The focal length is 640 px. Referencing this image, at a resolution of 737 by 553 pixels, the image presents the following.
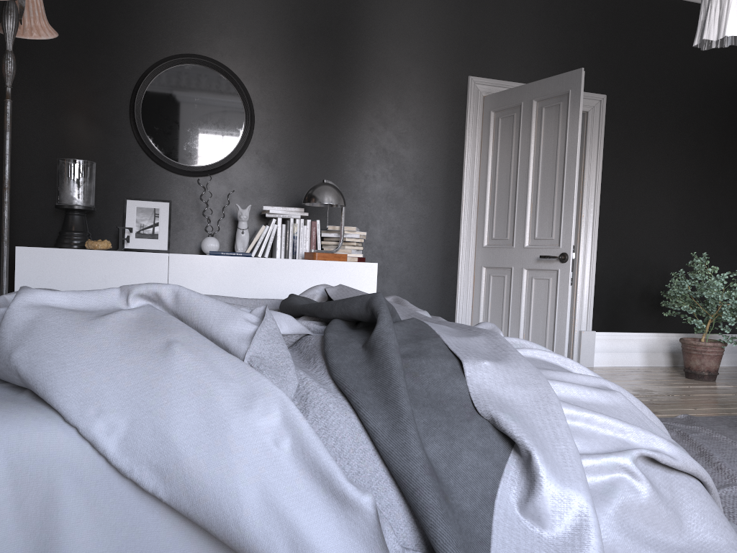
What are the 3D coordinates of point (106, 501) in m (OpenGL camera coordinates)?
(-0.51, -0.41, -1.23)

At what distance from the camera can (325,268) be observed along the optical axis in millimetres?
4596

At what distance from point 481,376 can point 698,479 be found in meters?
0.65

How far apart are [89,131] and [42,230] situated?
31.5 inches

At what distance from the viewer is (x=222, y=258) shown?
173 inches

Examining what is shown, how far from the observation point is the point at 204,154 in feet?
16.1

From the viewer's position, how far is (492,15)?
5556 millimetres

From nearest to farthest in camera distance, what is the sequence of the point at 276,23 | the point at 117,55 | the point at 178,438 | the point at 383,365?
the point at 178,438
the point at 383,365
the point at 117,55
the point at 276,23

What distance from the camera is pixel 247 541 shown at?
1.17 m

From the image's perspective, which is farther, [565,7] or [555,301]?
[565,7]

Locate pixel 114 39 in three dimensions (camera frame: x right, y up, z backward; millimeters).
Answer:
(-1881, 1848, -4719)

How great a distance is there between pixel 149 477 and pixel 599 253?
549 cm

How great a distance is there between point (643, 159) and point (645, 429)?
5243mm

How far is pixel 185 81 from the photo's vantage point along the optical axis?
4849 mm

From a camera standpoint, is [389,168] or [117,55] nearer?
[117,55]

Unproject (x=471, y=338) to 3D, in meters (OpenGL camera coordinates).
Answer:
(0.28, -0.13, -1.71)

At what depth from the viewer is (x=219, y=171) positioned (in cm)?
495

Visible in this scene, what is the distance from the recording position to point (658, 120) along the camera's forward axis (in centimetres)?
610

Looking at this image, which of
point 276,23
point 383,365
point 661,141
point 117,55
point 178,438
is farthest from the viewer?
point 661,141

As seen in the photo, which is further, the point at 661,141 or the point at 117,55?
the point at 661,141

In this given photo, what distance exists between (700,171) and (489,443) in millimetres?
5957

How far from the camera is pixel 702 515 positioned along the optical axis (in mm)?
1442

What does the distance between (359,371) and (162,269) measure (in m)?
3.16
